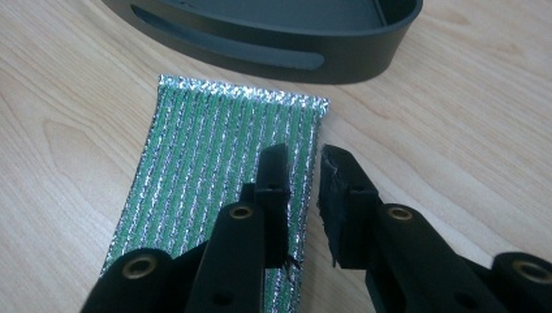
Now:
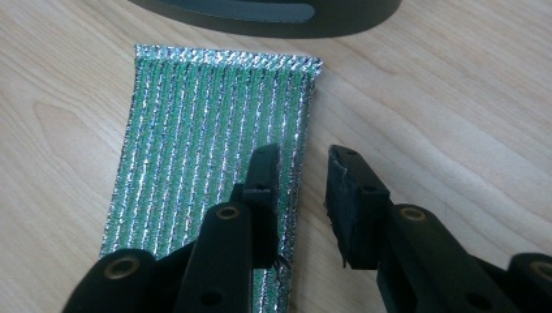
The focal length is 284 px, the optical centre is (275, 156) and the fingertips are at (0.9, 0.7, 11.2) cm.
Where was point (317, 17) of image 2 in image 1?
[325, 66]
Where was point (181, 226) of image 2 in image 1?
[192, 244]
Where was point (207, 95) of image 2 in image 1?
[226, 122]
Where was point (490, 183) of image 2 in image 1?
[472, 215]
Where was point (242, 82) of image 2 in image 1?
[259, 114]
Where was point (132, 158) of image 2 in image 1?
[147, 176]
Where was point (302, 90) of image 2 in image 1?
[313, 124]
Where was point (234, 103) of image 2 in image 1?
[251, 131]
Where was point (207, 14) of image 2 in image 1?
[228, 56]
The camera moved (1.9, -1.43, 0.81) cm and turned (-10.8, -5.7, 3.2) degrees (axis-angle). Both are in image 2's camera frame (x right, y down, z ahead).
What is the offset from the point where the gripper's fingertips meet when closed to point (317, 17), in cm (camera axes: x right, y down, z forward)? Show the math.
Same point in image 1: (325, 66)
Lens distortion: small
Corrected for the turn = (325, 66) rotated by (10.8, 5.7, -3.2) degrees = (353, -4)
Shift in x = 353 - 317 = 36 px
Pixels from centre = 353 - 275 = 78 px
Depth = (focal length · move right - pixels from centre · move ahead) / shift = (284 · 1.9 - 78 · 0.81) / 36 = (539.6 - 63.18) / 36 = 476.42 / 36 = 13.2 cm
Right of the camera = (x - centre x) · depth / focal length = (317 - 275) · 13.2 / 284 = 2.0 cm
Down from the camera = (y - centre y) · depth / focal length = (17 - 156) · 13.2 / 284 = -6.5 cm
Offset = (right, down, depth) - fingertips = (2.0, -6.5, 13.2) - (0.9, 0.7, 11.2) = (1.1, -7.2, 2.0) cm
If I closed now, would that point be between the fingertips? no
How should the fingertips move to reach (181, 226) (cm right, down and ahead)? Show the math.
Same point in image 1: (192, 244)
Lens distortion: small
Corrected for the turn = (192, 244) rotated by (10.8, 5.7, -3.2) degrees = (228, 190)
Shift in x = 228 - 181 = 47 px
Pixels from centre = 228 - 275 = -47 px
Depth = (focal length · move right - pixels from centre · move ahead) / shift = (284 · 1.9 - (-47) · 0.81) / 47 = (539.6 - (-38.07)) / 47 = 577.67 / 47 = 12.3 cm
Right of the camera = (x - centre x) · depth / focal length = (181 - 275) · 12.3 / 284 = -4.1 cm
Down from the camera = (y - centre y) · depth / focal length = (226 - 156) · 12.3 / 284 = 3.0 cm
Offset = (right, down, depth) - fingertips = (-4.1, 3.0, 12.3) - (0.9, 0.7, 11.2) = (-5.0, 2.3, 1.1) cm
If I closed now, would that point be between the fingertips? no
